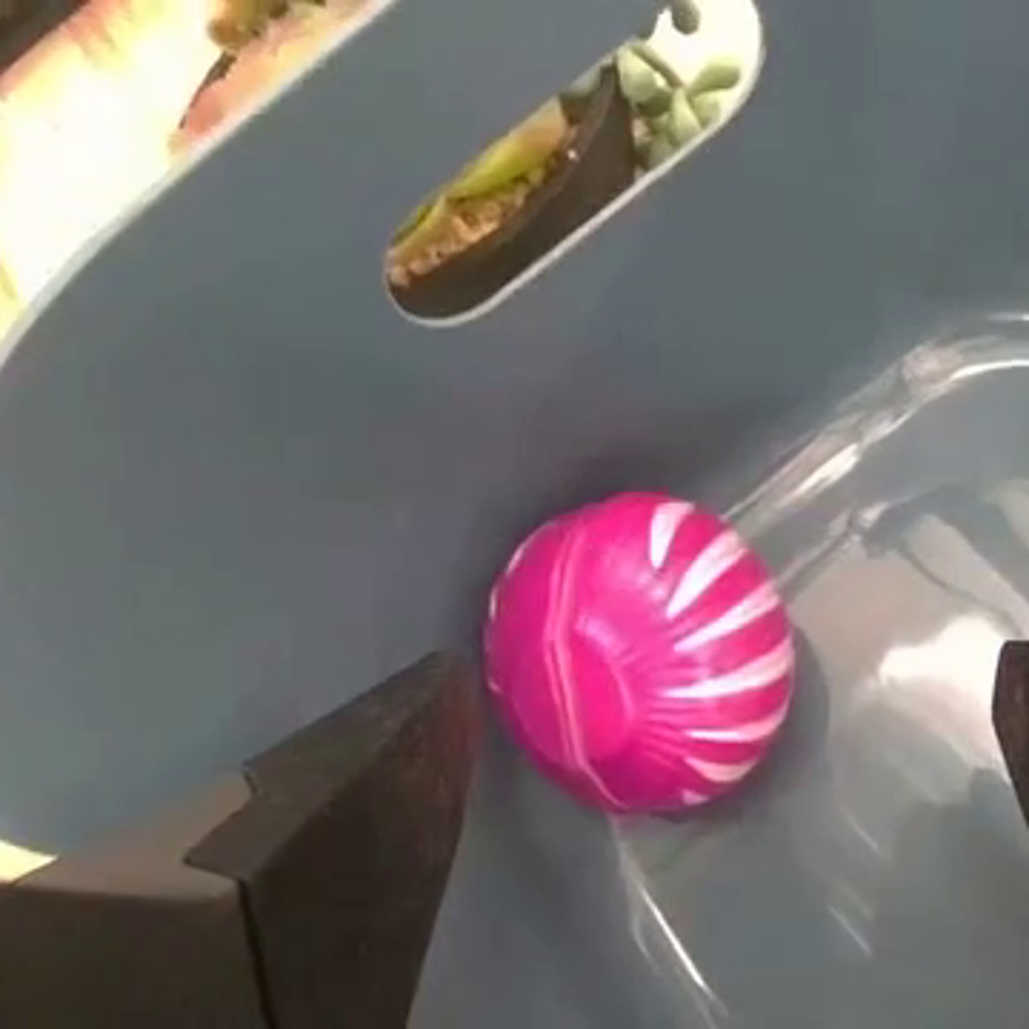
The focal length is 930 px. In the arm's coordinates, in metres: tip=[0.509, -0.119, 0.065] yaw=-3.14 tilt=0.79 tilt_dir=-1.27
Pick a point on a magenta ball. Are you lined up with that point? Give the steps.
Magenta ball: pixel (635, 613)
Going straight down, the gripper lands at: (791, 734)
Error right in the picture ≈ -0.021 m
Error up in the picture ≈ 0.016 m
Picture right, in the arm's axes = (cos(yaw), sin(yaw)) = (cos(-3.14), sin(-3.14)) = (-1.000, -0.002)
Picture up, in the arm's axes = (-sin(yaw), cos(yaw)) = (0.002, -1.000)
Move = error right × picture right + error up × picture up = -0.021 × (-1.000, -0.002) + 0.016 × (0.002, -1.000) = (0.021, -0.016) m
New position = tip + move = (0.509, -0.119) + (0.021, -0.016) = (0.530, -0.135) m
Length of the move = √(0.021² + (-0.016)²) = 0.026 m
Lined up (within 0.02 m)? 0.026 ≥ 0.02, so no
